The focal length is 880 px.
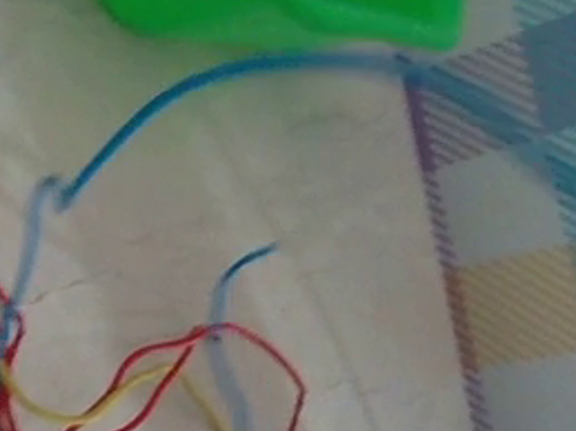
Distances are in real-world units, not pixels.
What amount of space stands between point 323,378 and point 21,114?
0.798 ft

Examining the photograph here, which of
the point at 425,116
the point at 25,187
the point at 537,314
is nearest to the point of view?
the point at 25,187

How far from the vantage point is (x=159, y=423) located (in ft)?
1.190

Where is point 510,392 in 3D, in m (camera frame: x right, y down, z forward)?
(0.183, 0.149, 0.763)

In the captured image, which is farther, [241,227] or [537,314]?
[537,314]

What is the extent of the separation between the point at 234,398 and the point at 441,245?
16.36 inches

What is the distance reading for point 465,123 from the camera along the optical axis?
797 mm

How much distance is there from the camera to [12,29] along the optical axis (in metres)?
0.349

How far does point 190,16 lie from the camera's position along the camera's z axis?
1.281 ft

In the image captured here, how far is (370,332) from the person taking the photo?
1.875 ft

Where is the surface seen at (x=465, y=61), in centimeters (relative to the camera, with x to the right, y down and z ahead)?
(14.4, -12.6, 80.1)

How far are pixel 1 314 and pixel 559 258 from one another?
553mm

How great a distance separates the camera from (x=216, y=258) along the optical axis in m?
0.438

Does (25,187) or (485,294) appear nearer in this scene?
(25,187)

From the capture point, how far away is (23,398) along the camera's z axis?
0.901 feet

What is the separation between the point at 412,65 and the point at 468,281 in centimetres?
19.4

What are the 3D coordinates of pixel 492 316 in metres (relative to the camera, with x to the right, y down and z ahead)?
(0.168, 0.087, 0.774)

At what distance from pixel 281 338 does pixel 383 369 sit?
12.8cm

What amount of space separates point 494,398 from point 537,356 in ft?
0.161

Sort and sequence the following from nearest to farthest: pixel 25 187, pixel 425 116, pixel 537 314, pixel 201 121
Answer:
pixel 25 187, pixel 201 121, pixel 537 314, pixel 425 116

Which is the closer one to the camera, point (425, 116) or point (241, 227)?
point (241, 227)

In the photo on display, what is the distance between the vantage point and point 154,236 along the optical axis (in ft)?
1.301

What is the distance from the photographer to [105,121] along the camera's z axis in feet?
1.269
